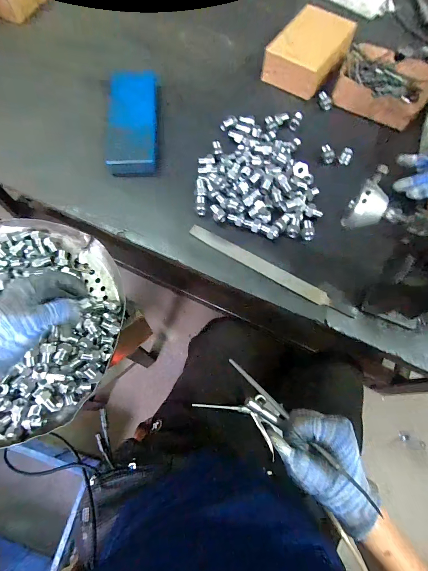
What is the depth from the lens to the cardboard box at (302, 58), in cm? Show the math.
Opposite edges: (324, 9), (288, 93)
Actual size across the line of sight ~ 19.0 cm
Size in the image = sqrt((324 - 288)**2 + (93 - 9)**2) = 91 px
Focal length ~ 280 px
Distance = focal length * actual size / size in the image = 280 * 19.0 / 91 = 58.5 cm
